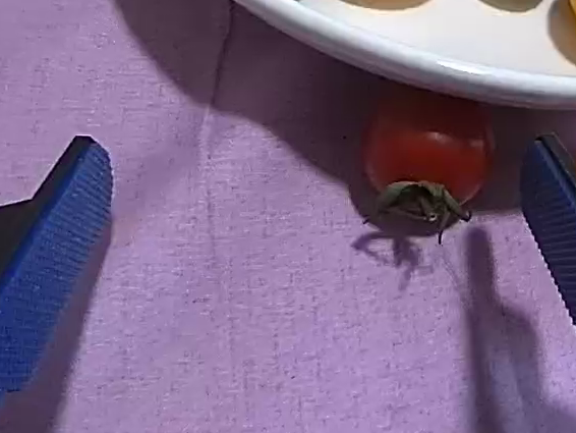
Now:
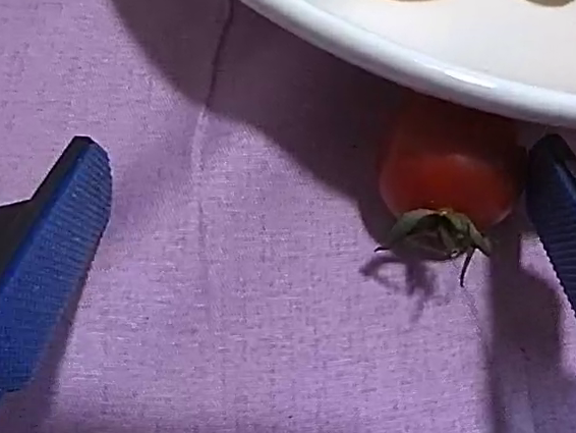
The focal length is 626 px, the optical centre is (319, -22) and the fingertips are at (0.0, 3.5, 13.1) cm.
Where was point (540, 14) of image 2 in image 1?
[506, 18]
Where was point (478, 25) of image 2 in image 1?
[451, 27]
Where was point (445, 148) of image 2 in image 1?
[423, 127]
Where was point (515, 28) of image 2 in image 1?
[483, 28]
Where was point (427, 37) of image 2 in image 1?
[406, 35]
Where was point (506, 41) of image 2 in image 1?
[475, 39]
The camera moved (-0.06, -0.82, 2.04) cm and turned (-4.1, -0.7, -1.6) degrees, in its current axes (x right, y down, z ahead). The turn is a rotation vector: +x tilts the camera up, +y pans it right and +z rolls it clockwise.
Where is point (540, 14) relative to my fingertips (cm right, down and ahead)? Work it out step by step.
Same point in image 1: (506, 18)
Lens distortion: small
Without the rotation = (506, 18) rotated by (4.1, 0.7, 1.6) degrees = (513, -21)
Parallax in y = -21 - 14 = -35 px
Pixels from centre = -21 - (-22) = 1 px
Depth = (focal length × move down - pixels from centre × move ahead) / parallax = (626 × (-0.82) - 1 × 2.04) / (-35) = (-513.32 - 2.04) / (-35) = -515.36 / (-35) = 14.7 cm
Right of the camera ≈ 5.4 cm
Down from the camera ≈ 0.9 cm
From the fingertips = (right, down, depth) - fingertips = (5.4, 0.9, 14.7) - (0.0, 3.5, 13.1) = (5.4, -2.6, 1.6) cm
Between the fingers? no
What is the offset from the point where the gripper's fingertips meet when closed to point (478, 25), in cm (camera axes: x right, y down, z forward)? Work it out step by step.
Same point in image 1: (451, 27)
Lens distortion: small
Without the rotation = (451, 27) rotated by (4.1, 0.7, 1.6) degrees = (458, -14)
Parallax in y = -14 - 25 = -39 px
Pixels from centre = -14 - (-22) = 8 px
Depth = (focal length × move down - pixels from centre × move ahead) / parallax = (626 × (-0.82) - 8 × 2.04) / (-39) = (-513.32 - 16.32) / (-39) = -529.64 / (-39) = 13.6 cm
Right of the camera = (x - centre x) × depth / focal length = (478 - 319) × 13.6 / 626 = 3.5 cm
Down from the camera = (y - centre y) × depth / focal length = (25 - (-22)) × 13.6 / 626 = 1.0 cm
From the fingertips = (right, down, depth) - fingertips = (3.5, 1.0, 13.6) - (0.0, 3.5, 13.1) = (3.5, -2.5, 0.5) cm
Between the fingers? no
